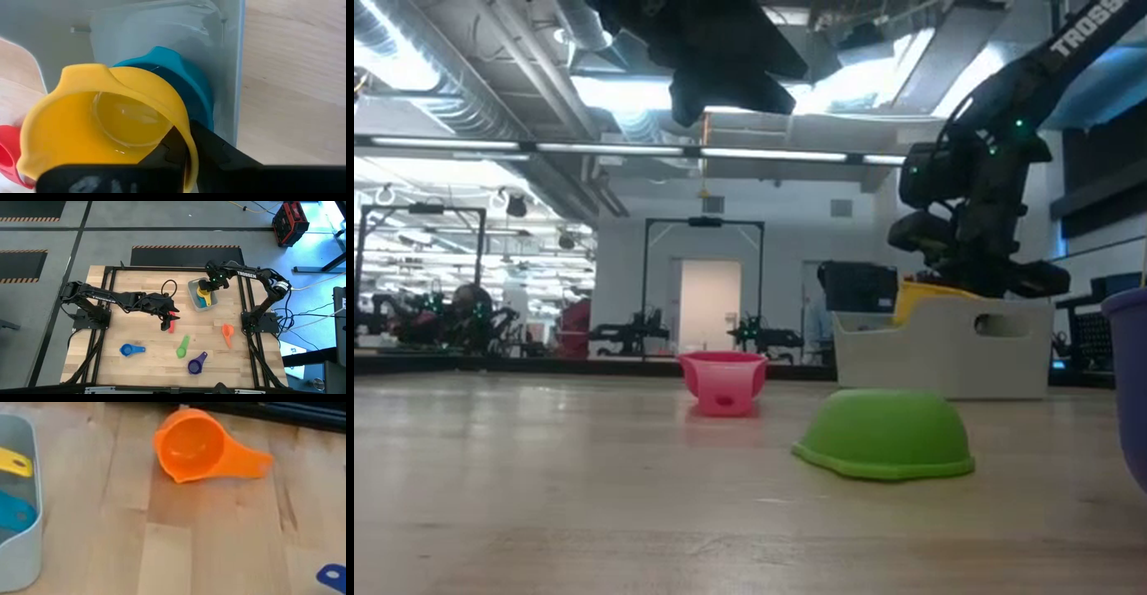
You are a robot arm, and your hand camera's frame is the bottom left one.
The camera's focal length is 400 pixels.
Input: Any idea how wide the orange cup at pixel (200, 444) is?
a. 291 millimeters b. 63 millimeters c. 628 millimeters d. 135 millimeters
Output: b. 63 millimeters
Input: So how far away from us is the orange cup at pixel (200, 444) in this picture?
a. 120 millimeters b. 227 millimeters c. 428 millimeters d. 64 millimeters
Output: c. 428 millimeters
